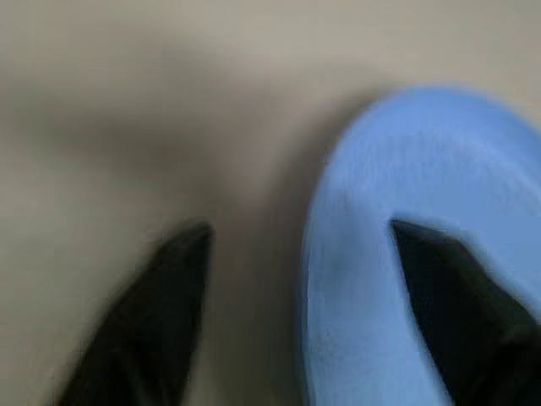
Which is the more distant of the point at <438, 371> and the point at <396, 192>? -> point at <396, 192>
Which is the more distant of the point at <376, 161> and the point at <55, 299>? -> point at <376, 161>
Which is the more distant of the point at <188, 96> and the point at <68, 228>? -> point at <188, 96>
